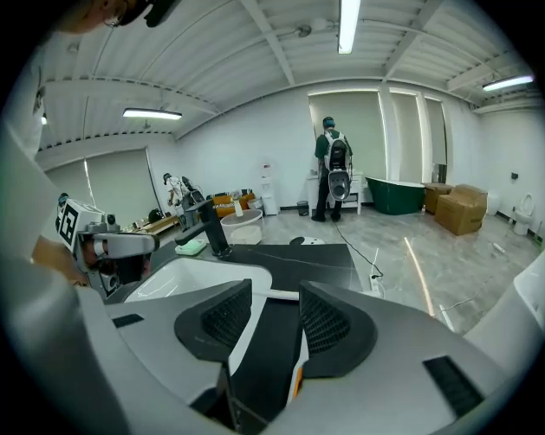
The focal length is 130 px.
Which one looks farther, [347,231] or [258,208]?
[258,208]

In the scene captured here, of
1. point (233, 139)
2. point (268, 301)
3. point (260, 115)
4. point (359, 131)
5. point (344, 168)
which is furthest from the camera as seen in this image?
point (233, 139)

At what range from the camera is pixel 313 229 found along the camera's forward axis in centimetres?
207.9

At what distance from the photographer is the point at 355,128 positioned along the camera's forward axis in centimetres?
213.0

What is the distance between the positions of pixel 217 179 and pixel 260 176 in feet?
4.775

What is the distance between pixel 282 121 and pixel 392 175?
2642 mm

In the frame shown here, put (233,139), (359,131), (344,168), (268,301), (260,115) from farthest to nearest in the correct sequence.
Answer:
(233,139) > (260,115) > (359,131) > (344,168) > (268,301)

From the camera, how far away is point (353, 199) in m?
2.190

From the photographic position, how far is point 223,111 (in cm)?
252.7

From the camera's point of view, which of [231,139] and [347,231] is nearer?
[347,231]

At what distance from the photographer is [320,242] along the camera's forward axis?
1244 mm

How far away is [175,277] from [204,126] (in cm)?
409.5

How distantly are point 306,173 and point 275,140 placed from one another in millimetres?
1005

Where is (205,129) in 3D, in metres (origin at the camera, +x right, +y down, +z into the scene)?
(-1.870, -2.466, 3.020)

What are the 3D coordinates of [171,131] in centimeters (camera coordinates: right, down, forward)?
(-312.9, -266.3, 299.9)

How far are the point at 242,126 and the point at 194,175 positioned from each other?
2144 millimetres

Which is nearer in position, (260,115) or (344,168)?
(344,168)

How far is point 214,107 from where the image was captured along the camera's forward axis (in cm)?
246.0

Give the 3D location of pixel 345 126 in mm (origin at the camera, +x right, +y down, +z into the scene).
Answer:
(1509, -1901, 2184)

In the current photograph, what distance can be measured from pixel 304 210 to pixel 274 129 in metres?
1.933

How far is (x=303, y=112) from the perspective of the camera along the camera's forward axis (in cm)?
227.3

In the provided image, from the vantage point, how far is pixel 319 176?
2.100 meters

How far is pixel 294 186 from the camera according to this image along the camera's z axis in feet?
9.628
